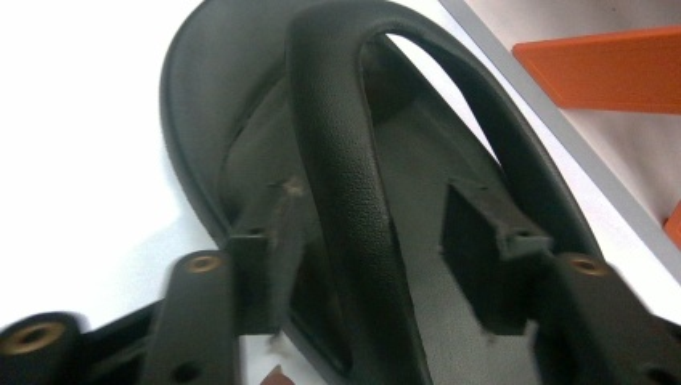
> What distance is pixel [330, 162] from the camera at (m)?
0.092 m.
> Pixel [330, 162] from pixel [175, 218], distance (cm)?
9.2 cm.
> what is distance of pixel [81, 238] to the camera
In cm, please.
14.6 cm.
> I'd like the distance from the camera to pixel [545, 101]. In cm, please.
17.1 cm.
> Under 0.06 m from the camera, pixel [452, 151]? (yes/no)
No.
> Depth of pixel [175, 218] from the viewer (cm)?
15.1 cm.
